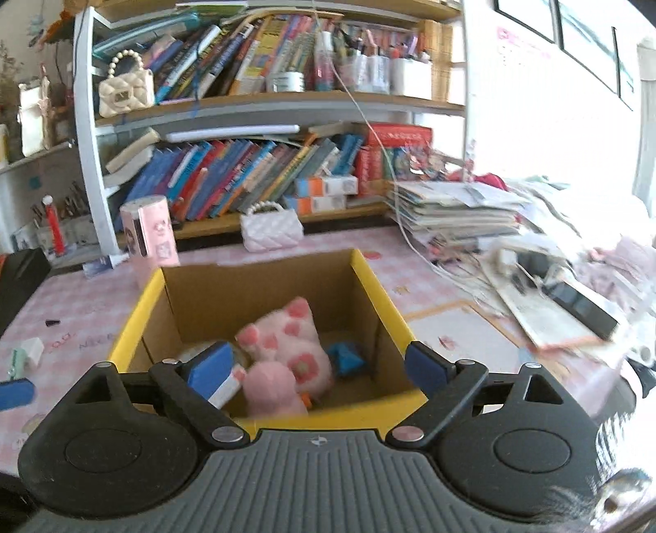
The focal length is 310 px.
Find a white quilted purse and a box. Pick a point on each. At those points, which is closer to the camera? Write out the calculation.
White quilted purse: pixel (272, 230), depth ≈ 61.9 cm
Box: pixel (192, 304), depth ≈ 35.2 cm
Comparison: 35.2 < 61.9
Answer: box
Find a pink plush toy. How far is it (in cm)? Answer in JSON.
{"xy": [269, 383], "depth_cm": 23.2}
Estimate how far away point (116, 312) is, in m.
0.440
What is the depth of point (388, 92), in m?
0.617
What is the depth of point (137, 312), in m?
0.254
